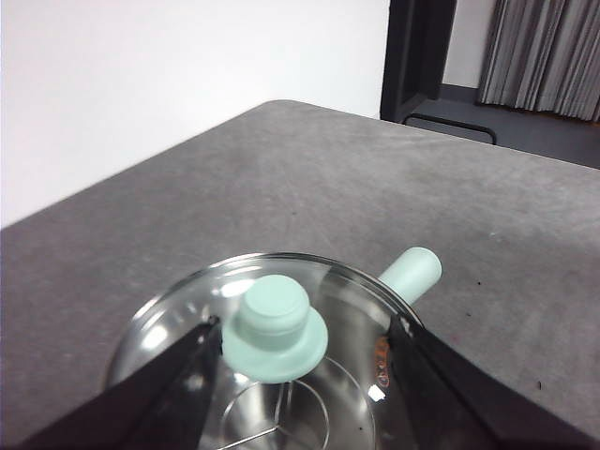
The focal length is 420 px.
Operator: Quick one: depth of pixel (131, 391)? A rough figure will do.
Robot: 8 centimeters
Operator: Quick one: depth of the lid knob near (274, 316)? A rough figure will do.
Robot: 18 centimeters
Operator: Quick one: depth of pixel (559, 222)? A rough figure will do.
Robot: 56 centimeters
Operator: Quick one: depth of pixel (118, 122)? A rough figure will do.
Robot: 63 centimeters
